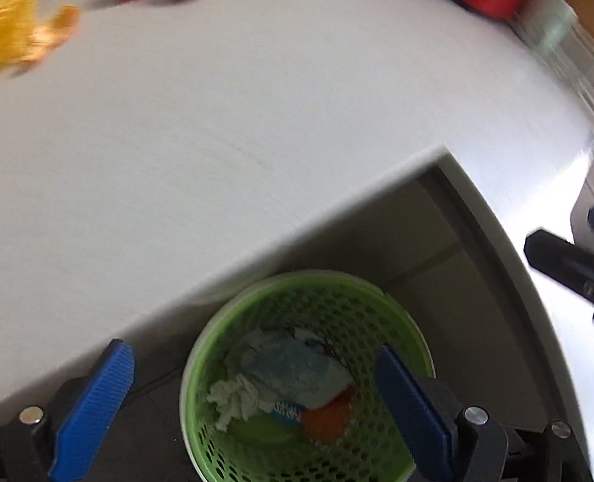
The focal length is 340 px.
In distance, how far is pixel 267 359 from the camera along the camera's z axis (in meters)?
0.470

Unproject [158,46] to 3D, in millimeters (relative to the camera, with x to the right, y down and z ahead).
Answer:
(-97, -147, 205)

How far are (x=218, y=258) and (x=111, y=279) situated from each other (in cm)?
5.3

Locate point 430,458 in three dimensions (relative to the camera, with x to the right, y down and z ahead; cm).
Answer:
(3.6, 5.3, 6.7)

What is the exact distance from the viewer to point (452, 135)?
242mm

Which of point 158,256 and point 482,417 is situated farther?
point 158,256

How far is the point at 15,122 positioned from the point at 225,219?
16.4 cm

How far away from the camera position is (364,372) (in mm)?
441

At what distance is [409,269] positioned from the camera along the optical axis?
0.349m

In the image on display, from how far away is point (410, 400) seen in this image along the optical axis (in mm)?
85

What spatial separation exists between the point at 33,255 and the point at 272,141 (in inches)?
5.82

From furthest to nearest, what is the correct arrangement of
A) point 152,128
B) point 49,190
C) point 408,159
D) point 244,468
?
point 244,468, point 408,159, point 152,128, point 49,190

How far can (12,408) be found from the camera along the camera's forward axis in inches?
4.20

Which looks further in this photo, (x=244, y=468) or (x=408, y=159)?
(x=244, y=468)

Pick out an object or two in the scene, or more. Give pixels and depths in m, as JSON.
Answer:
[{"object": "orange scrap", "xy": [327, 422], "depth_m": 0.454}, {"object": "white paper wad", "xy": [236, 396], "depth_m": 0.434}, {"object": "blue-white wrapper", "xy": [291, 369], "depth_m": 0.466}]

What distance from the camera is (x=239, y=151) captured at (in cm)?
18.4

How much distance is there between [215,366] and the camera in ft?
1.405

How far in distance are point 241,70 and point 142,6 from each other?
0.435ft
